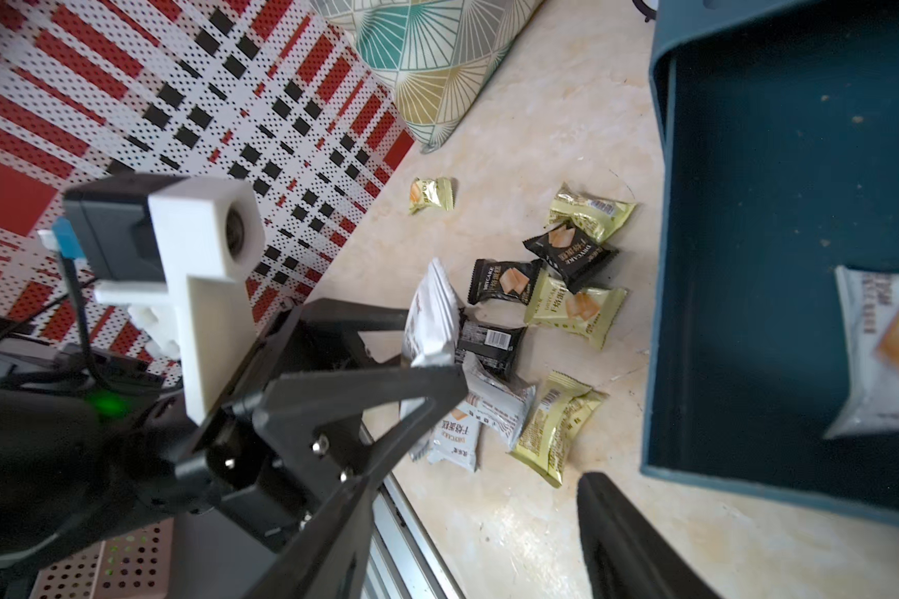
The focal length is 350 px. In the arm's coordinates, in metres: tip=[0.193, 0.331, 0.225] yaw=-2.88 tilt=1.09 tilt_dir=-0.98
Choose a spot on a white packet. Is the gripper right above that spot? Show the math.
White packet: pixel (492, 403)
Where the gripper would land: (625, 517)
Gap right in the image ≈ -0.089 m
Gap up in the image ≈ 0.082 m
Image right, in the arm's axes = (cos(yaw), sin(yaw)) = (cos(-2.88), sin(-2.88)) = (-0.966, -0.259)
Image up, in the arm's axes = (-sin(yaw), cos(yaw)) = (0.259, -0.966)
Move = gap right × image right + gap up × image up = -0.089 × (-0.966, -0.259) + 0.082 × (0.259, -0.966) = (0.107, -0.056) m
New position = tip + move = (0.193, 0.331) + (0.107, -0.056) = (0.300, 0.275) m
Distance to move = √(0.107² + (-0.056)²) = 0.121 m
Lined up (within 0.02 m)? 0.121 ≥ 0.02, so no
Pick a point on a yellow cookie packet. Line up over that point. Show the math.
Yellow cookie packet: pixel (568, 399)
Where the gripper would land: (625, 517)
Gap right in the image ≈ -0.023 m
Gap up in the image ≈ 0.079 m
Image right, in the arm's axes = (cos(yaw), sin(yaw)) = (cos(-2.88), sin(-2.88)) = (-0.966, -0.259)
Image up, in the arm's axes = (-sin(yaw), cos(yaw)) = (0.259, -0.966)
Move = gap right × image right + gap up × image up = -0.023 × (-0.966, -0.259) + 0.079 × (0.259, -0.966) = (0.043, -0.070) m
New position = tip + move = (0.193, 0.331) + (0.043, -0.070) = (0.236, 0.261) m
Distance to move = √(0.043² + (-0.070)²) = 0.082 m
Lined up before moving (within 0.02 m)? 0.082 ≥ 0.02, so no
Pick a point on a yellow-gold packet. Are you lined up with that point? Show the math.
Yellow-gold packet: pixel (430, 190)
Where the gripper would land: (625, 517)
Gap right in the image ≈ -0.173 m
Gap up in the image ≈ 0.370 m
Image right, in the arm's axes = (cos(yaw), sin(yaw)) = (cos(-2.88), sin(-2.88)) = (-0.966, -0.259)
Image up, in the arm's axes = (-sin(yaw), cos(yaw)) = (0.259, -0.966)
Move = gap right × image right + gap up × image up = -0.173 × (-0.966, -0.259) + 0.370 × (0.259, -0.966) = (0.263, -0.313) m
New position = tip + move = (0.193, 0.331) + (0.263, -0.313) = (0.456, 0.018) m
Distance to move = √(0.263² + (-0.313)²) = 0.409 m
Lined up (within 0.02 m)? 0.409 ≥ 0.02, so no
